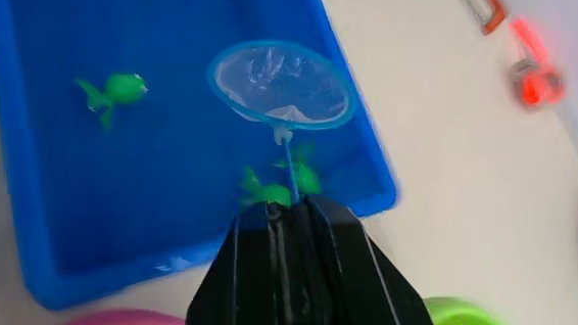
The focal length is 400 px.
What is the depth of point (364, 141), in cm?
24.3
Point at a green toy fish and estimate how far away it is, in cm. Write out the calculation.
Position in the image: (125, 88)
Edge pixels: (89, 107), (132, 75)
Apparent span = √((132 - 89)² + (107 - 75)²) = 54 px
True span ≈ 3.0 cm
Distance = focal length · true span / apparent span = 400 · 3.0 / 54 = 22.2 cm
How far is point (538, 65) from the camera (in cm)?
50.7
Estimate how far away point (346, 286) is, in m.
0.061
